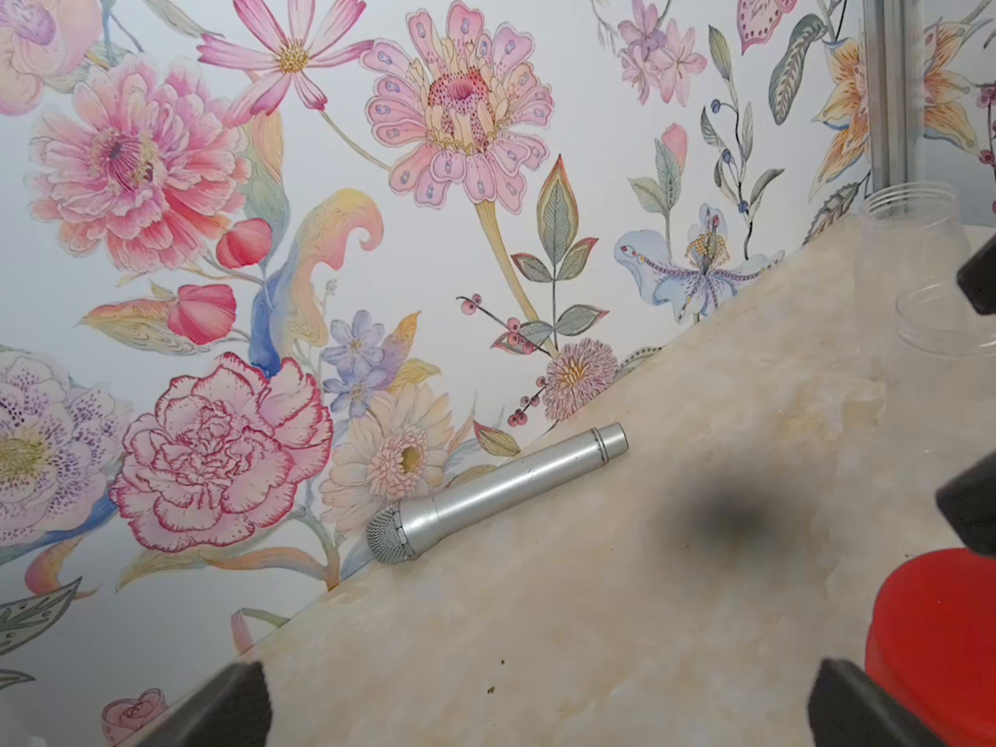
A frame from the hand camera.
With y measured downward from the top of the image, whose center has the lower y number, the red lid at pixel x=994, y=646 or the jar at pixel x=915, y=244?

the jar

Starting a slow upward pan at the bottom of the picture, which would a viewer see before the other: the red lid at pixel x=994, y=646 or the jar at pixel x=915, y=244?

the red lid

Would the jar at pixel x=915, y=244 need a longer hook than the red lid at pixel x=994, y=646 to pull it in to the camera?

yes

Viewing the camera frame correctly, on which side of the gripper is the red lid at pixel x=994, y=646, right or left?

right

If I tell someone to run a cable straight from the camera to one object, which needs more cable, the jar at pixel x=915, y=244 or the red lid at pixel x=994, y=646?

the jar

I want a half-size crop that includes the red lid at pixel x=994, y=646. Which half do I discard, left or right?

left

